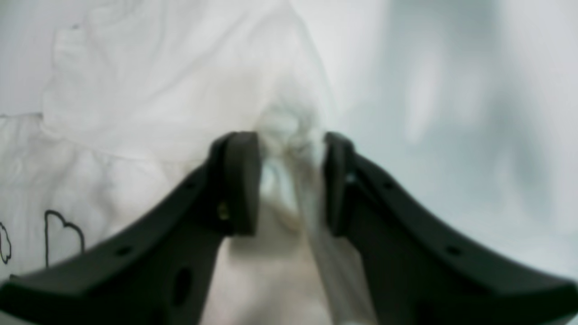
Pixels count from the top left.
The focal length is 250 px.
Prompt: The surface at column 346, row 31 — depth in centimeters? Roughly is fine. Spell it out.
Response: fifteen centimetres

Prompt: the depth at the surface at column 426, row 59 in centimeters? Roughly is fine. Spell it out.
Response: fourteen centimetres

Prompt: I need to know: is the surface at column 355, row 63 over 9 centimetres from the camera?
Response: yes

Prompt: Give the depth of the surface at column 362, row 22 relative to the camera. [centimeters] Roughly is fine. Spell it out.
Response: fifteen centimetres

